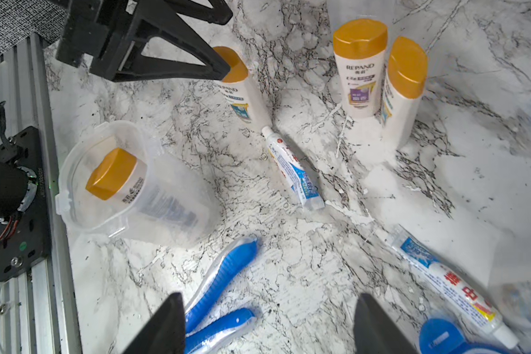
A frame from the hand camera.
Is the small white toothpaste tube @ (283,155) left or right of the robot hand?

right

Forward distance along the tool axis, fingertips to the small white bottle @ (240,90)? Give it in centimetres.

21.8 cm

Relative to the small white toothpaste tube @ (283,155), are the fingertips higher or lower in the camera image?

lower

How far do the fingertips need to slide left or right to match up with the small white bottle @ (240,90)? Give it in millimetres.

left 31 mm

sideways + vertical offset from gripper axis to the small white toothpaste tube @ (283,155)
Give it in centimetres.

right 1.1 cm, down 7.8 cm

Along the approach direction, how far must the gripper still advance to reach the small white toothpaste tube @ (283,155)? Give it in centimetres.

22.9 cm

